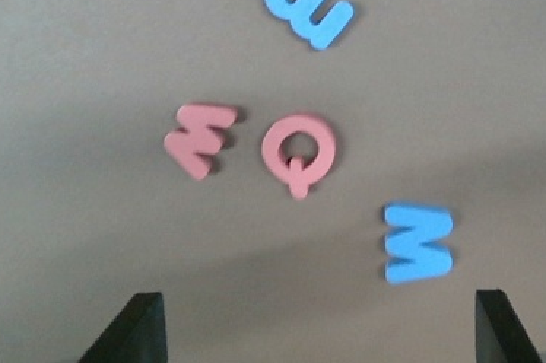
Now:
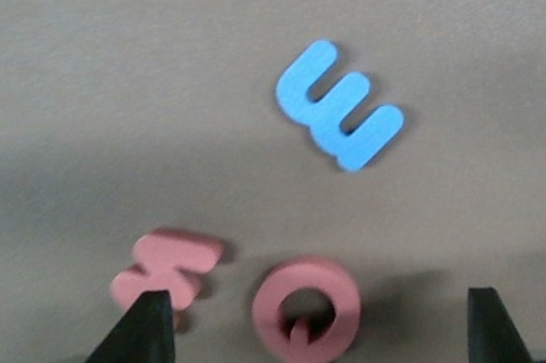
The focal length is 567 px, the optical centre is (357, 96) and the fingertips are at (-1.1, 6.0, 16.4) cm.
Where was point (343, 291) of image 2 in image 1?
[323, 133]
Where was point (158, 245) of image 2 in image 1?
[193, 112]
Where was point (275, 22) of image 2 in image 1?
out of view
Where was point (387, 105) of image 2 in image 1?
[341, 1]
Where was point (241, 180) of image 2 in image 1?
[245, 62]
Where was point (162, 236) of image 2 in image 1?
[195, 106]
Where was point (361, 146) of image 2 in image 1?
[326, 31]
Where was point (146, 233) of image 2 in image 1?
[184, 105]
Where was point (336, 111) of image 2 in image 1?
[307, 8]
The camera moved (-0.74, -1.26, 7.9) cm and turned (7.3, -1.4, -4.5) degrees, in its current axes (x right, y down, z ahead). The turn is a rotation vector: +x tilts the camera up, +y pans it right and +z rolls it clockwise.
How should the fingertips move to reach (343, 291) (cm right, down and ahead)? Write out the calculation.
Same point in image 1: (323, 133)
Lens distortion: small
Corrected for the turn = (323, 133) rotated by (-7.3, 1.4, 4.5) degrees = (331, 204)
Parallax in y = 204 - 291 = -87 px
Pixels from centre = 204 - 96 = 108 px
Depth = (focal length × move down - pixels from centre × move ahead) / parallax = (567 × (-1.26) - 108 × 7.9) / (-87) = (-714.42 - 853.2) / (-87) = -1567.62 / (-87) = 18.0 cm
Right of the camera = (x - centre x) × depth / focal length = (343 - 357) × 18.0 / 567 = -0.4 cm
Down from the camera = (y - centre y) × depth / focal length = (291 - 96) × 18.0 / 567 = 6.2 cm
Offset = (right, down, depth) - fingertips = (-0.4, 6.2, 18.0) - (-1.1, 6.0, 16.4) = (0.7, 0.2, 1.6) cm
Between the fingers? no
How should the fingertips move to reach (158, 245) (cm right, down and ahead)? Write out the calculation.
Same point in image 1: (193, 112)
Lens distortion: small
Corrected for the turn = (193, 112) rotated by (-7.3, 1.4, 4.5) degrees = (203, 172)
Parallax in y = 172 - 245 = -73 px
Pixels from centre = 172 - 96 = 76 px
Depth = (focal length × move down - pixels from centre × move ahead) / parallax = (567 × (-1.26) - 76 × 7.9) / (-73) = (-714.42 - 600.4) / (-73) = -1314.82 / (-73) = 18.0 cm
Right of the camera = (x - centre x) × depth / focal length = (158 - 357) × 18.0 / 567 = -6.3 cm
Down from the camera = (y - centre y) × depth / focal length = (245 - 96) × 18.0 / 567 = 4.7 cm
Offset = (right, down, depth) - fingertips = (-6.3, 4.7, 18.0) - (-1.1, 6.0, 16.4) = (-5.2, -1.3, 1.6) cm
Between the fingers? no
